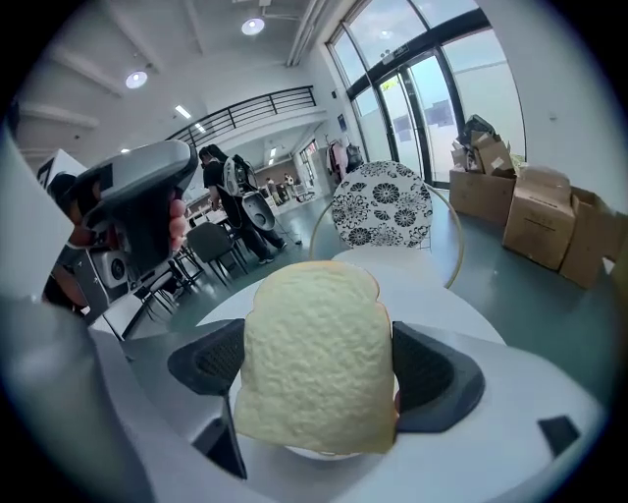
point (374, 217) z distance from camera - 0.57 m.
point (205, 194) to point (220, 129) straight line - 1.91 m.
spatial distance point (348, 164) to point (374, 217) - 3.26 m.
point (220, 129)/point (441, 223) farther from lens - Point (220, 129).
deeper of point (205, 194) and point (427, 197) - Point (205, 194).
